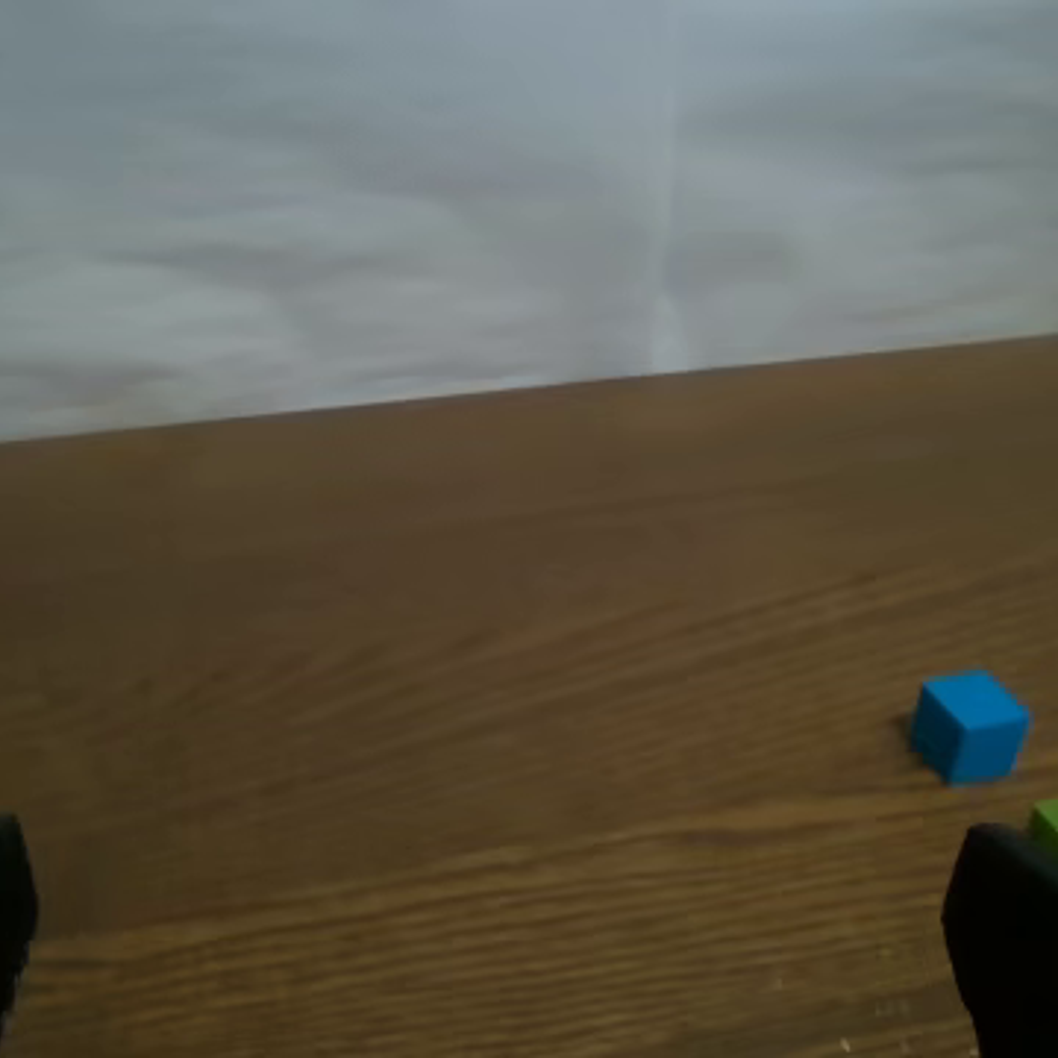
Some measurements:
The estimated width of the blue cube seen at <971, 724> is 1.6 inches.
